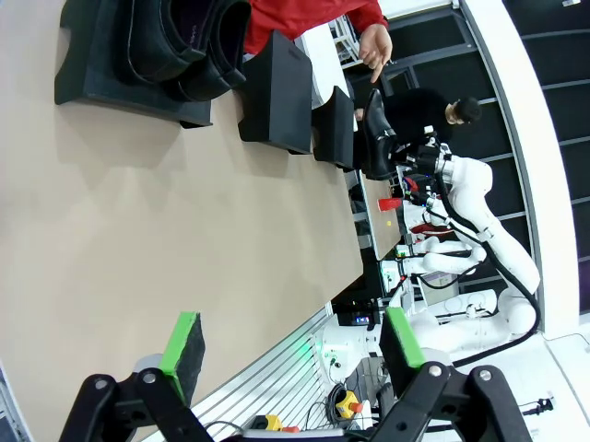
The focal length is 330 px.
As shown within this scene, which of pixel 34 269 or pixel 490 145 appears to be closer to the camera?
pixel 34 269

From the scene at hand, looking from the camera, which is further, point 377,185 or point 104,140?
point 377,185

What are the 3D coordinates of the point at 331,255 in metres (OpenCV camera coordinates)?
(0.148, 0.092, 1.117)

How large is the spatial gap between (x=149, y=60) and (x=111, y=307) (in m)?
0.269

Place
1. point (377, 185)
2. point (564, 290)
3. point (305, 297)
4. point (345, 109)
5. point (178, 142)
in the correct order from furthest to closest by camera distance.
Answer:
point (564, 290)
point (377, 185)
point (345, 109)
point (305, 297)
point (178, 142)

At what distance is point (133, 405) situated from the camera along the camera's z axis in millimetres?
96

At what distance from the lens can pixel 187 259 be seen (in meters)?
0.474

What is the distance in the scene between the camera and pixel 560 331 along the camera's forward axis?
12.319ft

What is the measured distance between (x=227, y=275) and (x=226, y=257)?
0.033m

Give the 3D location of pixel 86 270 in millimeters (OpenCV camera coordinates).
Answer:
(-216, 45, 313)

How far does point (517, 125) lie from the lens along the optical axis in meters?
3.800

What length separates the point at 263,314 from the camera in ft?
2.095

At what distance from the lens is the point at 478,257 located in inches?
70.31

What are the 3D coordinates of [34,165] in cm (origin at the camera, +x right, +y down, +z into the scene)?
(-26.0, -6.5, 27.1)

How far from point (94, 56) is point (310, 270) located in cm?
76.3

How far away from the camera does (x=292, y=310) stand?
2.501 feet

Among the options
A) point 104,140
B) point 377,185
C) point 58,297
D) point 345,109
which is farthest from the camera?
point 377,185

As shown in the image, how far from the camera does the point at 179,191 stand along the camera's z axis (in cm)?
48.8

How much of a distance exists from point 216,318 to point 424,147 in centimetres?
74.1

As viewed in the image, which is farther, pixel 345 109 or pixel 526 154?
pixel 526 154

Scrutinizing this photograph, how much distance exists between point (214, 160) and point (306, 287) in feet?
1.420

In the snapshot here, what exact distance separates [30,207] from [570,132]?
551.7 cm

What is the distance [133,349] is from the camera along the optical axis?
1.128ft
